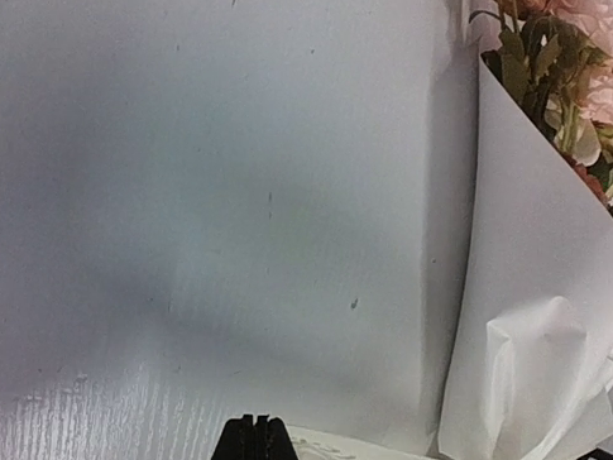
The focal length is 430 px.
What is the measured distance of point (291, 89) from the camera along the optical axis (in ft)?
0.475

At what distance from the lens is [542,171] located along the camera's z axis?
6.35 inches

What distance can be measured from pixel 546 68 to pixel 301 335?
0.616 ft

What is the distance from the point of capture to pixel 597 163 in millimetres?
225

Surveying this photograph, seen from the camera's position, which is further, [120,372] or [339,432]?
[339,432]

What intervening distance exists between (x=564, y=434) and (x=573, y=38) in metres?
0.206

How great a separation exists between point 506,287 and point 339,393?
0.087m

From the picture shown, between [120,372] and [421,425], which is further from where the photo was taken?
[421,425]

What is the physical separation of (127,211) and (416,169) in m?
0.137

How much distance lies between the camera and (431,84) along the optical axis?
20.4cm

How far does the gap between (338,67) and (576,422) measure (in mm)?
210

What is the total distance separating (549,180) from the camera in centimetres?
15.9

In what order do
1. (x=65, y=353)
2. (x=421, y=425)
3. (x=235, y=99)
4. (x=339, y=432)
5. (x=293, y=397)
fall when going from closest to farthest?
1. (x=65, y=353)
2. (x=235, y=99)
3. (x=293, y=397)
4. (x=339, y=432)
5. (x=421, y=425)

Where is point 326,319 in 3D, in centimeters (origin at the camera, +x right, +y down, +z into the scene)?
(0.8, 3.6, 17.1)

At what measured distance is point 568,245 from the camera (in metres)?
0.154

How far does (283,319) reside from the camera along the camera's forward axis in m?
0.156

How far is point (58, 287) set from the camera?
101 mm

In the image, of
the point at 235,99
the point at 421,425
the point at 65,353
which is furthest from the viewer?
the point at 421,425

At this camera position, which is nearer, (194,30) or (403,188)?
(194,30)

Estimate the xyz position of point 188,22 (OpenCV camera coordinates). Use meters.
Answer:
(-0.034, -0.063, 0.116)

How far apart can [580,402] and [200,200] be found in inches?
7.64

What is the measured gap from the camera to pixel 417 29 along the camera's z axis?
0.193m

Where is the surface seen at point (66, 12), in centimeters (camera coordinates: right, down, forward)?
(-6.3, -5.8, 9.1)
